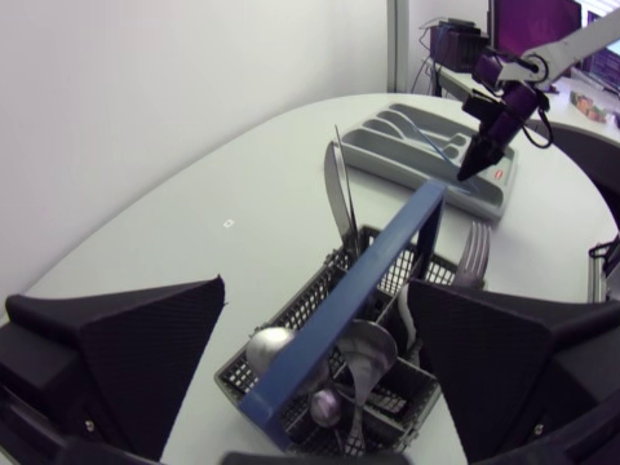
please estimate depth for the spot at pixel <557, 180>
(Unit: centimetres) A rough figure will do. It's roughly 50cm from the lens.
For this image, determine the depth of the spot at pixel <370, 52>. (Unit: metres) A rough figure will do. It's 1.09m away.
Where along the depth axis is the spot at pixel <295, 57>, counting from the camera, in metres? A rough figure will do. It's 0.81m away.
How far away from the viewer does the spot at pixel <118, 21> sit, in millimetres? I'd say 384mm.
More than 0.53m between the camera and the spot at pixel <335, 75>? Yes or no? yes
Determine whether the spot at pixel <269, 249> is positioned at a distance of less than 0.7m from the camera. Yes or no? yes
